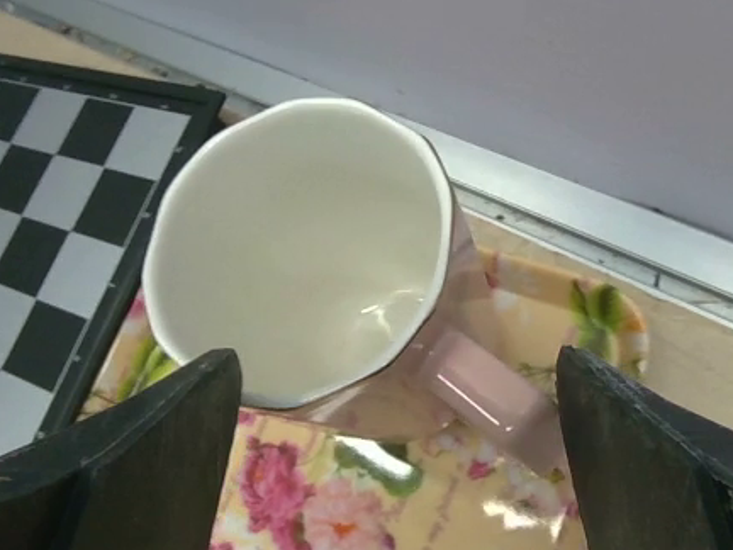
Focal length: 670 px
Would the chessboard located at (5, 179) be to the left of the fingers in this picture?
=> Yes.
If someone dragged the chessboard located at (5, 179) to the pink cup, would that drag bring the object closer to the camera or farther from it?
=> Closer.
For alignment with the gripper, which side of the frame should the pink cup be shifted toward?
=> Right.
